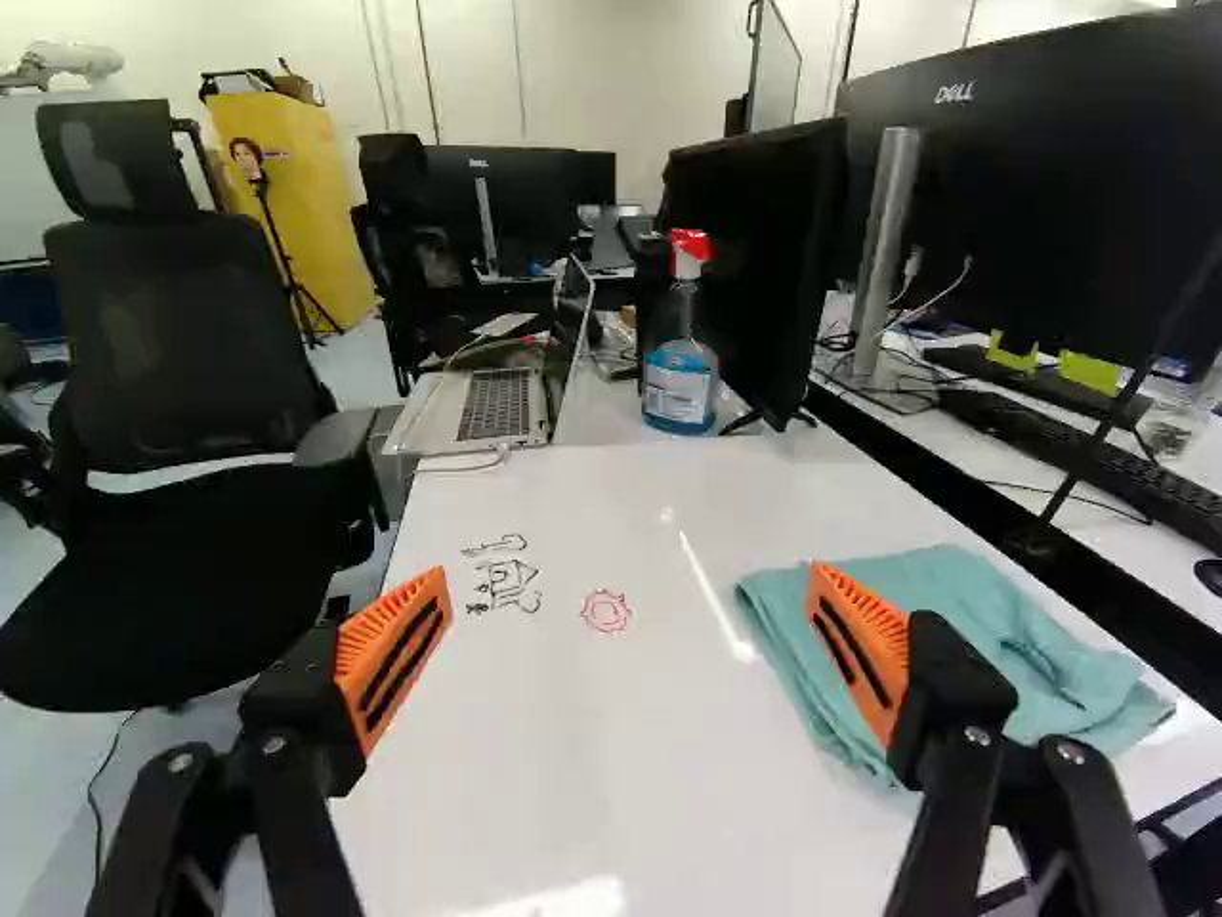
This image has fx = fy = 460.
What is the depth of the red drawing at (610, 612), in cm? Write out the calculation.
True size ≈ 4.3 cm
Opposite edges: (581, 612), (631, 612)
Apparent size = 631 − 581 = 50 px
Distance from the camera = focal length × true size ÷ apparent size = 460 × 4.3 ÷ 50 = 39.6 cm
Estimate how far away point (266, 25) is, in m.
3.737
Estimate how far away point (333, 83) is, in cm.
414.1
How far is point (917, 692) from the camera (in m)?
0.111
